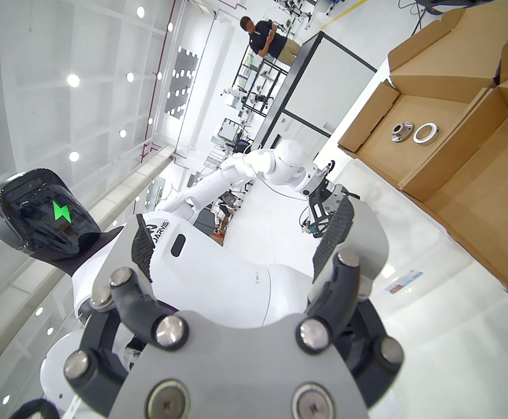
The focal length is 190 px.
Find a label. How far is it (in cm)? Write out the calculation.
Location: (403, 281)
Endpoints: (388, 291), (417, 271)
Size in pixels = √((417 − 388)² + (291 − 271)²) = 35 px
Actual size ≈ 6.5 cm
Depth = focal length × actual size ÷ size in pixels = 190 × 6.5 ÷ 35 = 35.3 cm
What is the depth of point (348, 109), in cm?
96.0
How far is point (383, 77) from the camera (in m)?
0.610
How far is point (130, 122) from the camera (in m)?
5.839
